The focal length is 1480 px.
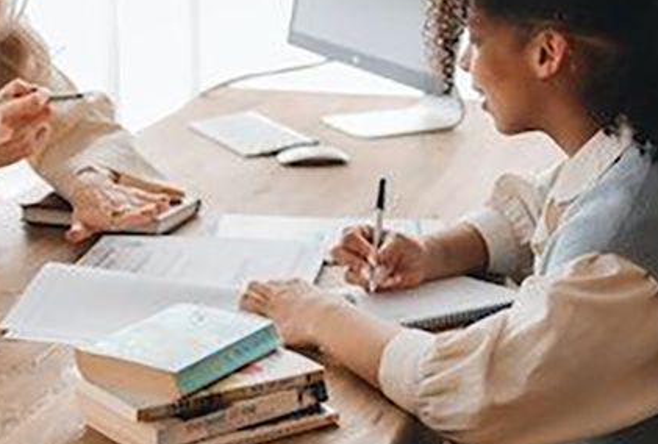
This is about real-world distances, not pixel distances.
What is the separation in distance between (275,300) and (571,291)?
1.15 feet

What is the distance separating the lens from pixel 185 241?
1.88 meters

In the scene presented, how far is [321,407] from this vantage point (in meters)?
1.34

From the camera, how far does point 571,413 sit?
131cm

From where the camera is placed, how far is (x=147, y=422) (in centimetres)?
122

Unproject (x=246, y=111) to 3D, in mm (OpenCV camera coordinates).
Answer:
(-151, -201, 2701)

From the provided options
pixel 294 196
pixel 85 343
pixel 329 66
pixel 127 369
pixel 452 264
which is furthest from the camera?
pixel 329 66

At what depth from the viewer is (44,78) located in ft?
7.36

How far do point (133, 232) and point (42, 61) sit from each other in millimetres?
454

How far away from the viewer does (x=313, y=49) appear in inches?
108

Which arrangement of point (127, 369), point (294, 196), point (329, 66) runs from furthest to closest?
point (329, 66)
point (294, 196)
point (127, 369)

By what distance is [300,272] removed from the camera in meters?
1.75

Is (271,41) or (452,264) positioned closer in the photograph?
(452,264)

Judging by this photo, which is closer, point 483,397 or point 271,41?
point 483,397

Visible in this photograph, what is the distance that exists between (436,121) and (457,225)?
0.82 m

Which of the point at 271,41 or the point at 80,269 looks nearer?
the point at 80,269

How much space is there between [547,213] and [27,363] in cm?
56

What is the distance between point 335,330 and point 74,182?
0.67 m

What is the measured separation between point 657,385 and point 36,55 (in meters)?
1.23

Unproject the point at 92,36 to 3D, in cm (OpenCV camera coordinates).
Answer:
(-67, -53, 418)

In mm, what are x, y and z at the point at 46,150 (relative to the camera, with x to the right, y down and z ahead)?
(-404, -101, 2095)

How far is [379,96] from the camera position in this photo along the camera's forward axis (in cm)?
287

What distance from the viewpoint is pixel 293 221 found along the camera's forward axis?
2004 millimetres
